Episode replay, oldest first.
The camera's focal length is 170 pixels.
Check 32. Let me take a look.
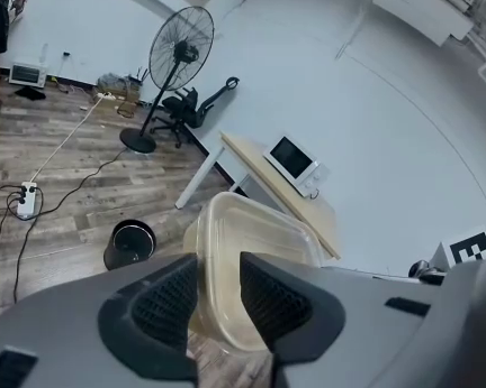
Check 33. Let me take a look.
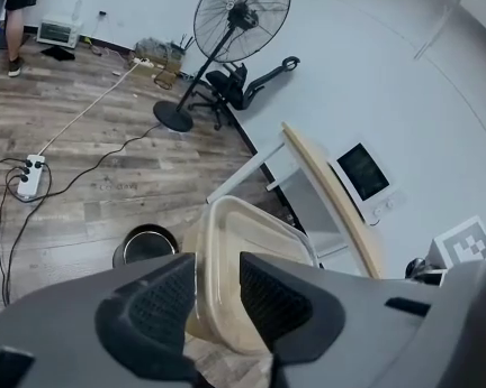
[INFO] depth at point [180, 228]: 100 centimeters
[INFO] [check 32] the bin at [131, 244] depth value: 88 centimeters
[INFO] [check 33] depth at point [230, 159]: 178 centimeters
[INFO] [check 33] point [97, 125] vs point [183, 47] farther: Point [183, 47]
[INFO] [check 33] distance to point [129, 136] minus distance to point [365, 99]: -36 centimeters
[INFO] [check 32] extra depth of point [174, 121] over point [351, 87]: 63 centimeters
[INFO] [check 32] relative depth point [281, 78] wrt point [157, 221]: 65 centimeters
